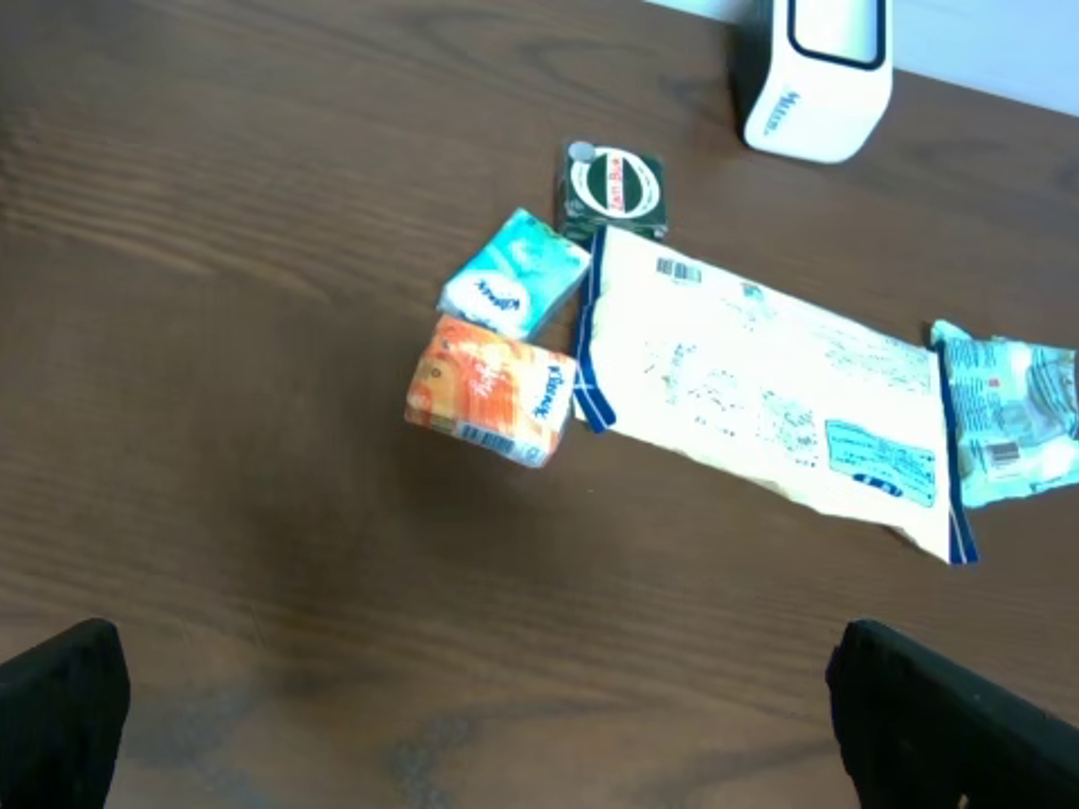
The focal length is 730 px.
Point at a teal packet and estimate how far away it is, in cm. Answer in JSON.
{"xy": [504, 293], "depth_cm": 37.2}
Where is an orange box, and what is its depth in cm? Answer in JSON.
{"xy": [491, 394], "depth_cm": 34.7}
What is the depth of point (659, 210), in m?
0.430
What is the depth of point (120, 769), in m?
0.273
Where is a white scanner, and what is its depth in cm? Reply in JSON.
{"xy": [814, 43], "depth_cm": 47.4}
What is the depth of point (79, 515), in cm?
31.2
